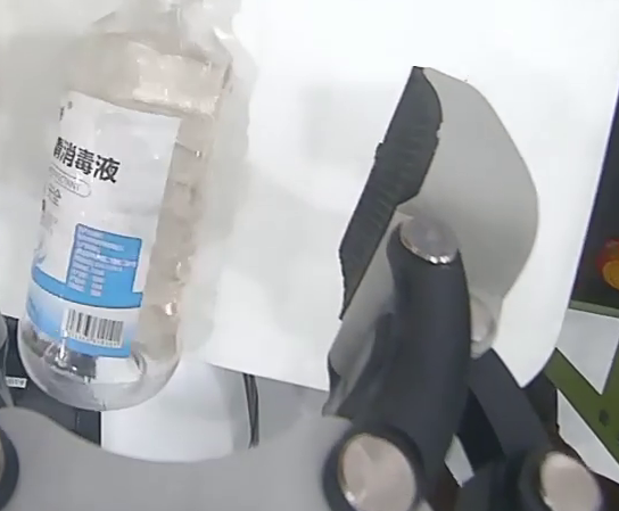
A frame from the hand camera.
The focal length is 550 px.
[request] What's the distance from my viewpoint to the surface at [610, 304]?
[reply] 760 millimetres.
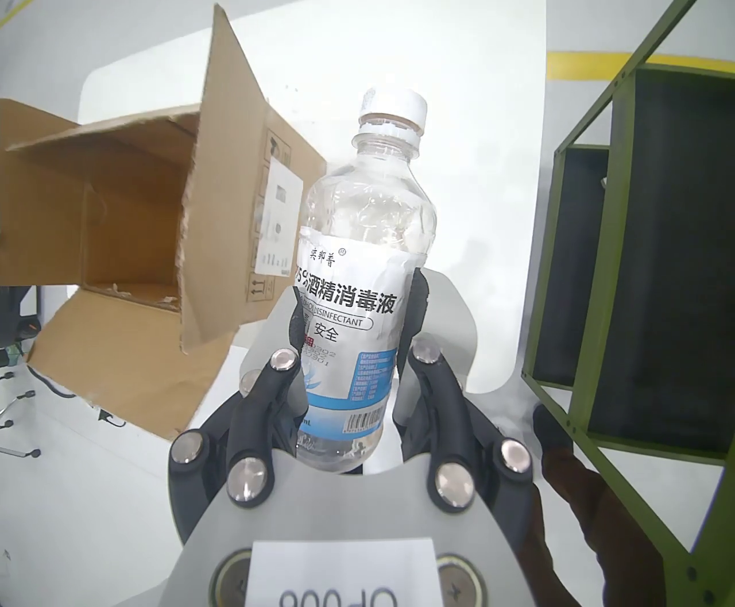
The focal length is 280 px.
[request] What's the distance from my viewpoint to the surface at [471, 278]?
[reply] 363 millimetres.
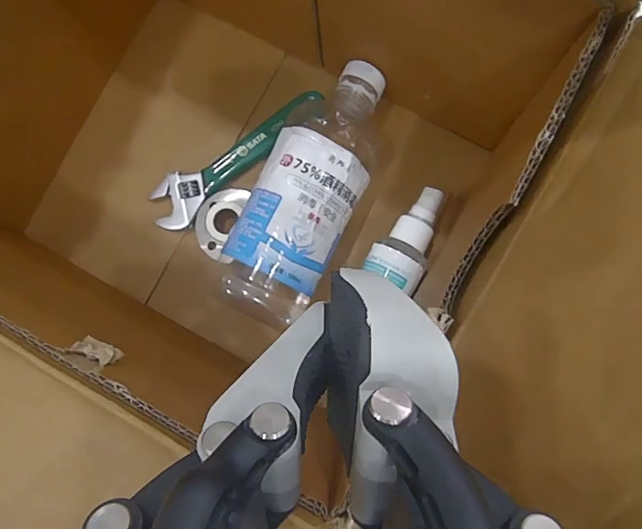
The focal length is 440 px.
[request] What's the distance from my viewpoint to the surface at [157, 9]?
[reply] 319 millimetres.
